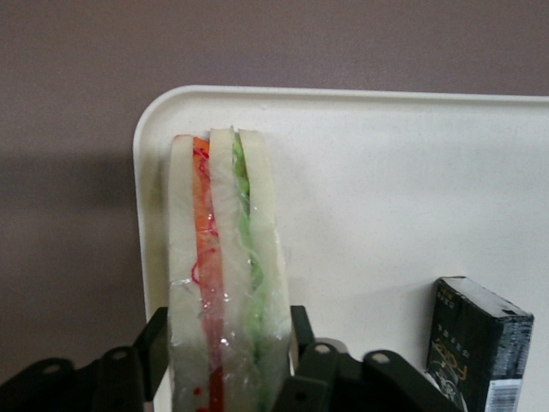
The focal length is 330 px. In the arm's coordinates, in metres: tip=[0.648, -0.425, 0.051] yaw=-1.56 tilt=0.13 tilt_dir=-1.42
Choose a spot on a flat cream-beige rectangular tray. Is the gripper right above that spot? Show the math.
Flat cream-beige rectangular tray: at (377, 172)
Going straight down, the gripper lands at: (252, 317)
Offset right in the picture ~ 0.080 m
Offset up in the picture ~ 0.068 m
Picture right, in the arm's axes = (cos(yaw), sin(yaw)) = (cos(-1.56), sin(-1.56)) = (0.011, -1.000)
Picture up, in the arm's axes = (-sin(yaw), cos(yaw)) = (1.000, 0.011)
Move = offset right * picture right + offset up * picture up = 0.080 * (0.011, -1.000) + 0.068 * (1.000, 0.011) = (0.069, -0.079) m
New position = tip + move = (0.648, -0.425) + (0.069, -0.079) = (0.717, -0.504) m
Length of the move = sqrt(0.069**2 + (-0.079)**2) = 0.105 m
Lined up (within 0.02 m)? 0.105 >= 0.02, so no
